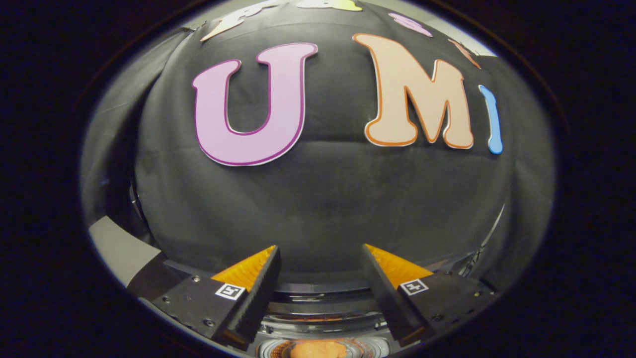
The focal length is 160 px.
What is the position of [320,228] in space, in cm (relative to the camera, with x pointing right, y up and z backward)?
(-0.3, -10.6, -34.0)

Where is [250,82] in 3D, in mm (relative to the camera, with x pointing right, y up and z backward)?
(-141, 234, -235)

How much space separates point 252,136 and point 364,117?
0.208 metres

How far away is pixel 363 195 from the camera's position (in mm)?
314

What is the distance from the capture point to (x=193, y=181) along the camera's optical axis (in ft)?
1.011

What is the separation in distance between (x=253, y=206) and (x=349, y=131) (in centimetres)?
25.8

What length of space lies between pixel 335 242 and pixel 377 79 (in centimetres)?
39.8

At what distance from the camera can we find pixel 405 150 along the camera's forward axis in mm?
281

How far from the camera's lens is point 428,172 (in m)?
0.298

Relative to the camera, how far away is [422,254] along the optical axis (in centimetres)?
38.2

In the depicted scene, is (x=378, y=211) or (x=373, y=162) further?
(x=378, y=211)

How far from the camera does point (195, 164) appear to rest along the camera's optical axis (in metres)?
0.295

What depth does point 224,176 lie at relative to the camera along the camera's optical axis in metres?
0.305

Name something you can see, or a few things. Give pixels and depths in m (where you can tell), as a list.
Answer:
- washing machine (323, 313)
- black cloth wall (323, 199): 0.317 m

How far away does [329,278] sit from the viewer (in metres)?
0.388

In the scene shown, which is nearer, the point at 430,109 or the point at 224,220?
the point at 430,109

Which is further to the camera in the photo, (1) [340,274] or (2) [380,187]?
(1) [340,274]

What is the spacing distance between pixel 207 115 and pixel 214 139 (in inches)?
2.82
